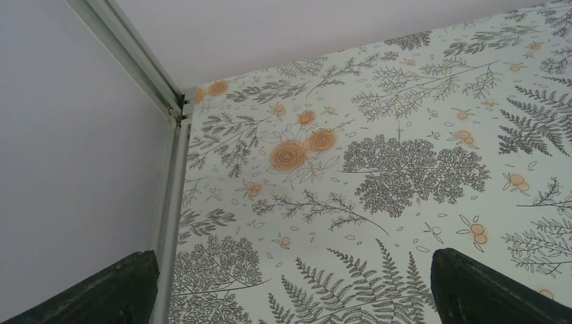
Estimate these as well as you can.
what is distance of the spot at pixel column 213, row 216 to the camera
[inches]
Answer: 11.8 in.
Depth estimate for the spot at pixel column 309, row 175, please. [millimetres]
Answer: 299 mm.
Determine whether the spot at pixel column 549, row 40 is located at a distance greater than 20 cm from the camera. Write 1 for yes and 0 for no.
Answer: 1
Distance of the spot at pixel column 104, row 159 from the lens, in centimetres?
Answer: 30.9 cm.
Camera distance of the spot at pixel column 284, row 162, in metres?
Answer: 0.315 m.
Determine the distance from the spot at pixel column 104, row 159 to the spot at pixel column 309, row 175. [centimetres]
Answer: 21.9 cm.
